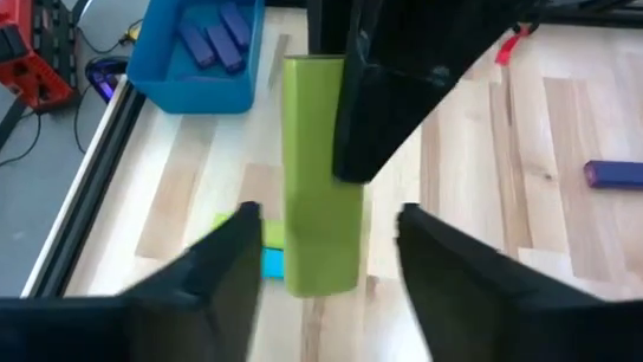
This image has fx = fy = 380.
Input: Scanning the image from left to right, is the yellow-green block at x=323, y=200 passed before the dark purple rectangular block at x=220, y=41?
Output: no
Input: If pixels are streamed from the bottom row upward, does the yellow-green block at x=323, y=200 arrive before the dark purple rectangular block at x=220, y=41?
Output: yes
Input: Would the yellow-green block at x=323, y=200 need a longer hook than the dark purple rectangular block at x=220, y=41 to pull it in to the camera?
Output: no
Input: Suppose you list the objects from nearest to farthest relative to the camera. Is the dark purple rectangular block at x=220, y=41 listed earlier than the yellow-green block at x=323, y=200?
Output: no
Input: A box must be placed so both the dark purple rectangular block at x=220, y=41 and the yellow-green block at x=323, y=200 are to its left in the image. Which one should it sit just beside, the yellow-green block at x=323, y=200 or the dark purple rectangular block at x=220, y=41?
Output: the yellow-green block
